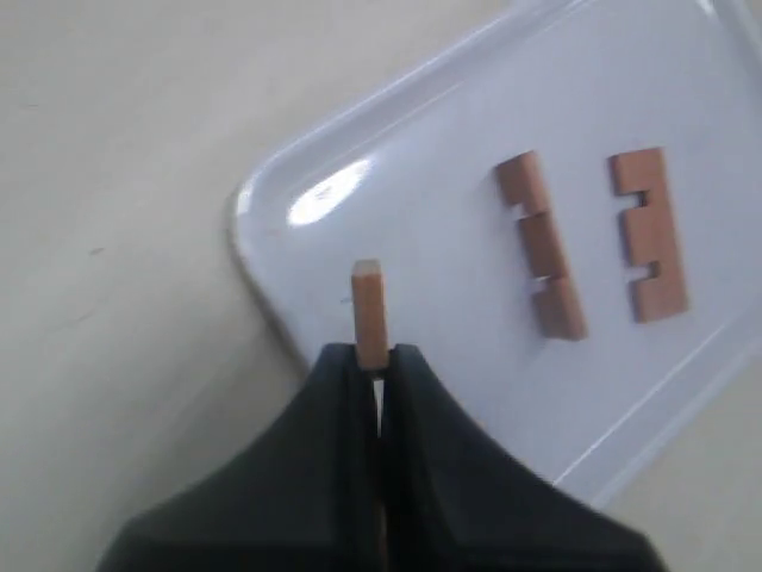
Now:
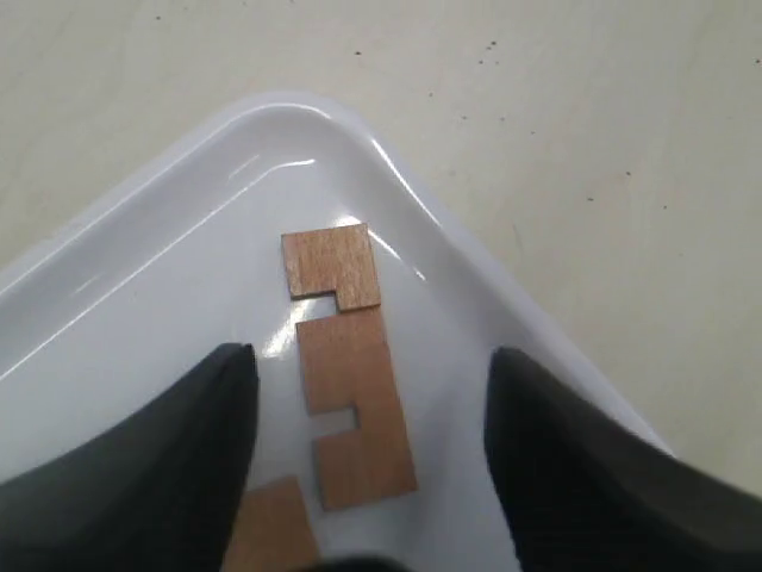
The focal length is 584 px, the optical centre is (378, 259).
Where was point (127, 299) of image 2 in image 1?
[566, 29]
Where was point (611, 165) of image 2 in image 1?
out of view
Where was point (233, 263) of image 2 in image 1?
[621, 22]
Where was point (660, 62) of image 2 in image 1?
out of view
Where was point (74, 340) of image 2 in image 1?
[537, 47]
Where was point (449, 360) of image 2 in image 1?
[727, 107]
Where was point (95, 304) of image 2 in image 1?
[550, 28]
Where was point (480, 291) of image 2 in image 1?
[747, 71]
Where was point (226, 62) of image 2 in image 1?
out of view
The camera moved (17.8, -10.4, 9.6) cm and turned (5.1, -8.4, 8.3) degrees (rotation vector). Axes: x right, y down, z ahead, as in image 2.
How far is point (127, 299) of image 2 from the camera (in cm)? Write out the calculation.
In image 1: (566, 29)
Lens distortion: small
Without the rotation = (566, 29) rotated by (-5.1, 8.4, -8.3) degrees = (624, 45)
Shift in x = 624 - 127 = 497 px
Pixels from centre = 624 - 378 = 246 px
Depth = (focal length × move right - pixels from centre × move ahead) / shift = (584 × 17.8 - 246 × 9.6) / 497 = (10395.2 - 2361.6) / 497 = 8033.6 / 497 = 16.2 cm
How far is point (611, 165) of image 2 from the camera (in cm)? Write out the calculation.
In image 1: out of view, so can't triangulate
Estimated depth ≈ 18.7 cm
